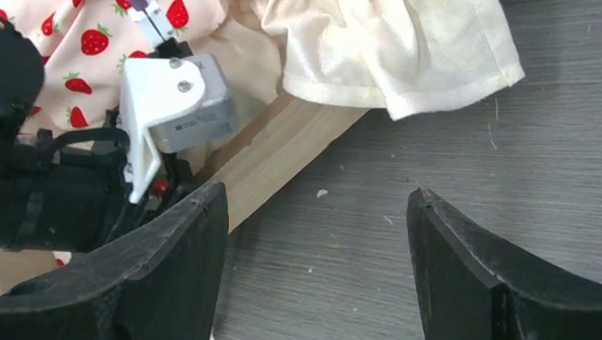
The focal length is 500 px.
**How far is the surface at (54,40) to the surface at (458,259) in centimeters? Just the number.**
30.0

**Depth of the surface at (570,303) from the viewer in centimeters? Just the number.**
6.1

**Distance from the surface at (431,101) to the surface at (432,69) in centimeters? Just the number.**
1.8

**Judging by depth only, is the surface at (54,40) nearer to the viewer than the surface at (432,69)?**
no

